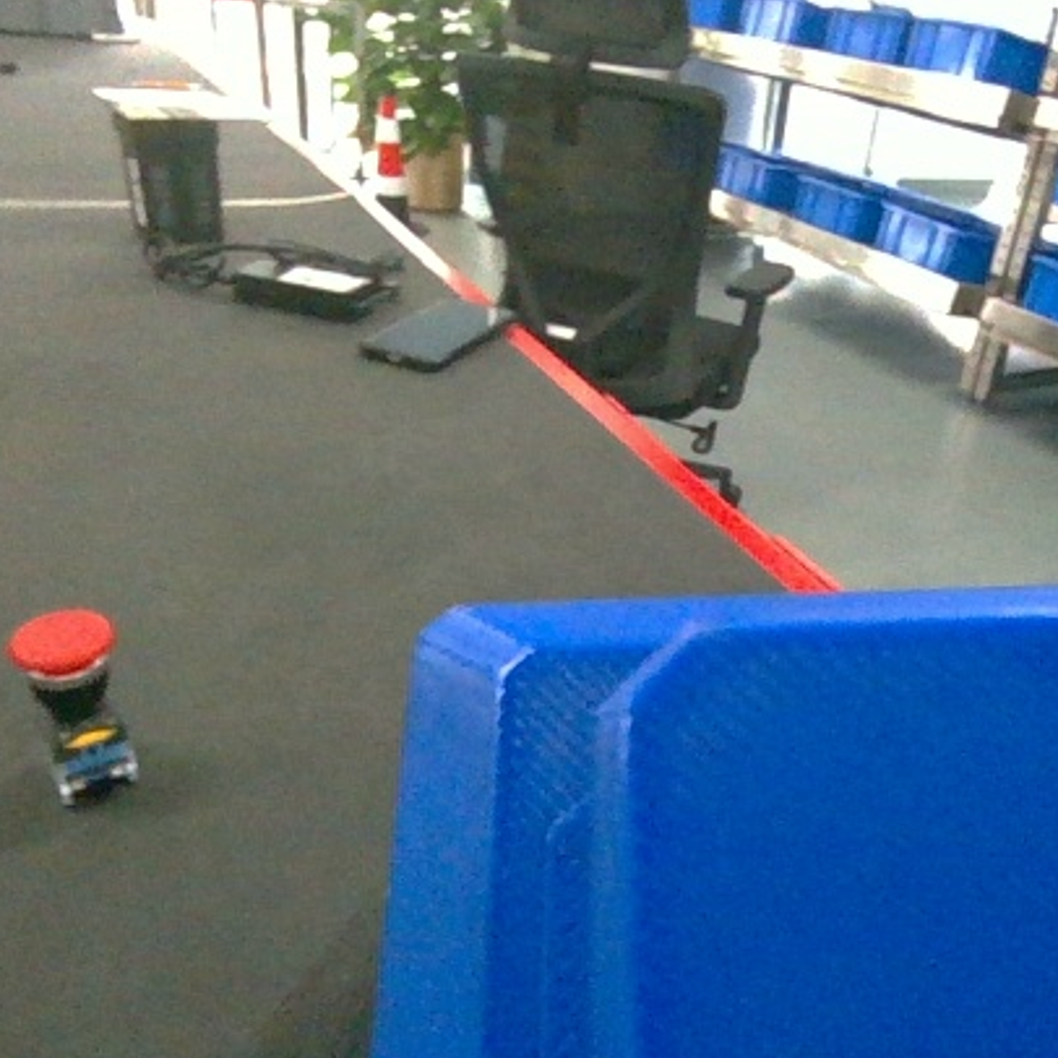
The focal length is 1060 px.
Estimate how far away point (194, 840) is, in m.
0.449
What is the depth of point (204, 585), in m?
0.619
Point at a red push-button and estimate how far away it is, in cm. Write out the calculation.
Position in the image: (71, 699)
Opposite edges: (50, 614), (113, 785)
Apparent size = sqrt((113 - 50)**2 + (785 - 614)**2) = 182 px
Real size ~ 8.1 cm
Depth = focal length * real size / apparent size = 1060 * 8.1 / 182 = 47.2 cm
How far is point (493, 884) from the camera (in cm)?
6.5
